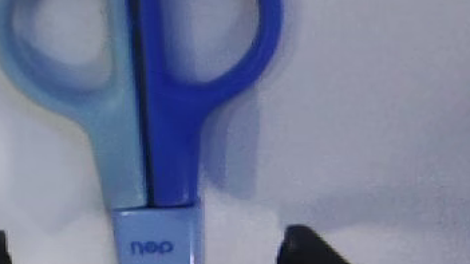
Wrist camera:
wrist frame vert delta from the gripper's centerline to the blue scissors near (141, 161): Up 1.0 centimeters.
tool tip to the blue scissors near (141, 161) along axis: 1.3 centimeters.
